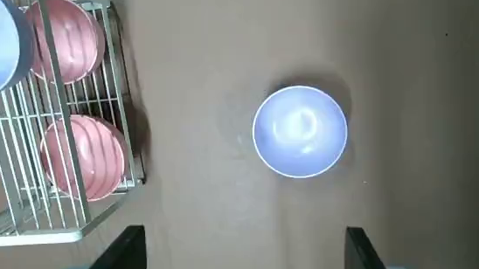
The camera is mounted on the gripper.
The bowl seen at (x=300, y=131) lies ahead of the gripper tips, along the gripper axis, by 0.382m.
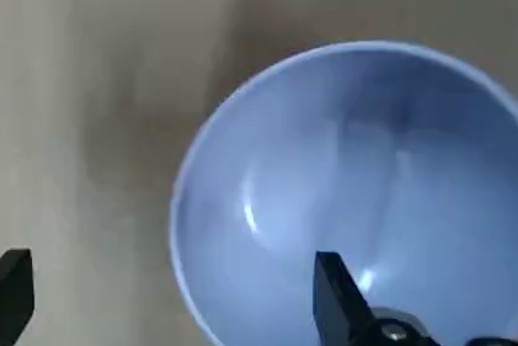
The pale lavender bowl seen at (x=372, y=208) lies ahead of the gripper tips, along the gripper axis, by 0.063m.
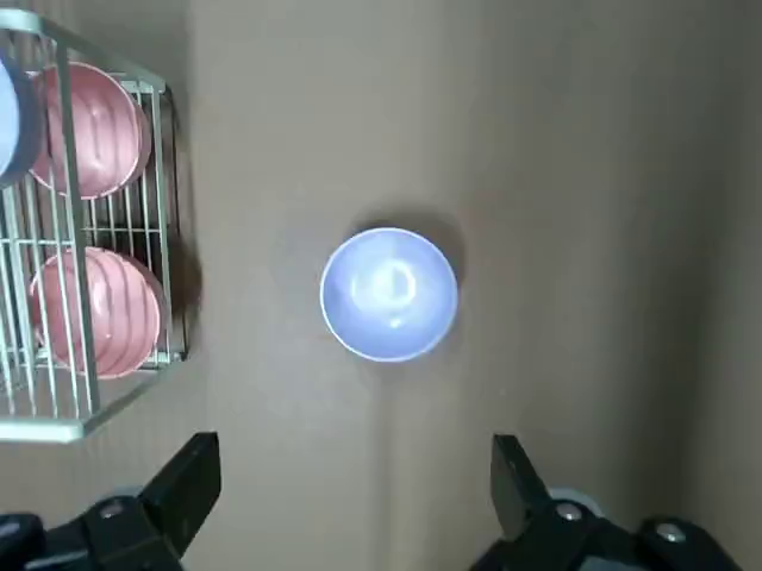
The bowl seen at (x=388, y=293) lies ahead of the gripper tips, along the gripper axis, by 0.357m.
